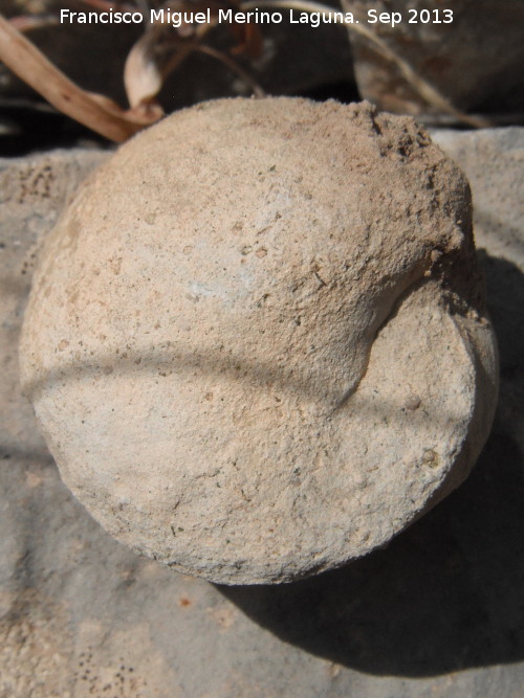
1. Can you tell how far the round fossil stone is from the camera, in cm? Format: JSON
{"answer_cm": 9.8}
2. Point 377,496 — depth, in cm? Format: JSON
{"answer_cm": 10.0}
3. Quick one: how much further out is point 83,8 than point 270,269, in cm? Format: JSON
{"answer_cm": 4.5}
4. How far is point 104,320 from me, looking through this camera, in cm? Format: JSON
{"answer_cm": 10.0}
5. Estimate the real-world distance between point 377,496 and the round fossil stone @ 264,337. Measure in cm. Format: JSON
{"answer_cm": 1.9}
